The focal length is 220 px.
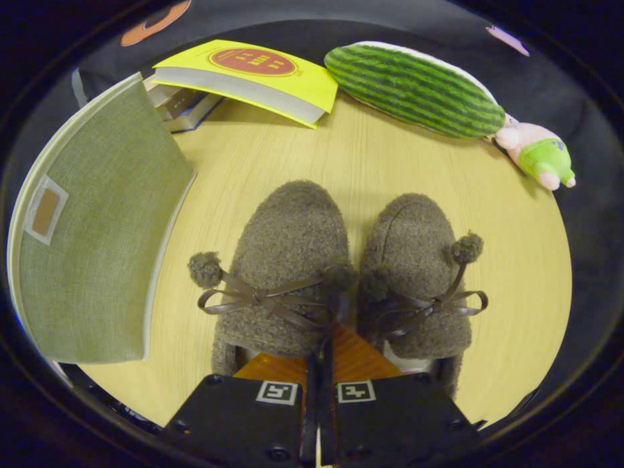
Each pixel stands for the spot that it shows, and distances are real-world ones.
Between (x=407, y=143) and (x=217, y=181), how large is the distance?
255 mm

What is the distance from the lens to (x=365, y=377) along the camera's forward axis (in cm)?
7.3

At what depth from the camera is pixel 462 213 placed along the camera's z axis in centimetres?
21.0

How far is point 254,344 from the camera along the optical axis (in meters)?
0.096

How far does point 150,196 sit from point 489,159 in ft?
1.640

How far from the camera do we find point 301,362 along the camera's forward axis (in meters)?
0.092

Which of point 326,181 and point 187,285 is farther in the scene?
point 326,181

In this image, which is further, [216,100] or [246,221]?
[216,100]

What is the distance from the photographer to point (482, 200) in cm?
22.1

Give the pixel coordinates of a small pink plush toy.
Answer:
(540, 157)

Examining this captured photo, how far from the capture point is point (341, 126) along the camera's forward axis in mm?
262

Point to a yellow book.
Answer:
(257,77)

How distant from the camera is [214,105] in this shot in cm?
27.9

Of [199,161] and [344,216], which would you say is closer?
[344,216]

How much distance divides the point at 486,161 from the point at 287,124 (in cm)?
34.1

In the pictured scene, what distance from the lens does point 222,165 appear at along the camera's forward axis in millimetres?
227

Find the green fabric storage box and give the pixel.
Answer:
(97, 240)

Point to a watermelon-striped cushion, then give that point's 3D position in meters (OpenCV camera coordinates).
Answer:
(417, 90), at (0.132, -0.210, 0.185)

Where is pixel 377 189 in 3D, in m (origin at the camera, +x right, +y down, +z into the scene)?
(0.069, -0.055, 0.217)

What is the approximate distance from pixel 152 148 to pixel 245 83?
0.144 metres

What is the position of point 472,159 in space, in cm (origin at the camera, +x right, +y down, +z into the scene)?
(26.4, -14.3, 25.7)
